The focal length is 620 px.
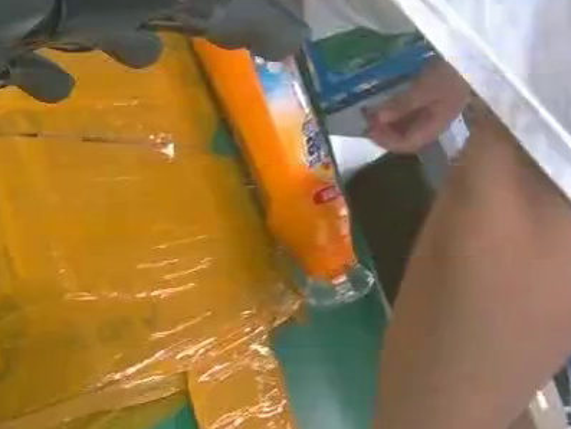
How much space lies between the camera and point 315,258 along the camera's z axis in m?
0.586

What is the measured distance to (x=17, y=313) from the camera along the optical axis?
298 millimetres

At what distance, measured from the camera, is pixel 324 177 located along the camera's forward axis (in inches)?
22.88

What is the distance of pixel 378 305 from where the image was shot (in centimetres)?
81.5

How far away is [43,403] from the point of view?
29.8cm

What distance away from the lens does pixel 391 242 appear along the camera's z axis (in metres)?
0.870

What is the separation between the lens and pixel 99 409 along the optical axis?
1.100ft

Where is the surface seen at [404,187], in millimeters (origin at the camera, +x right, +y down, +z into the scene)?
(152, -35, 860)

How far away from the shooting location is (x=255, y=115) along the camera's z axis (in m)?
0.565

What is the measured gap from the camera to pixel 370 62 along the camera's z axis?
8.954 ft

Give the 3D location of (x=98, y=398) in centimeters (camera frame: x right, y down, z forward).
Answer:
(-10.6, 10.4, 33.5)
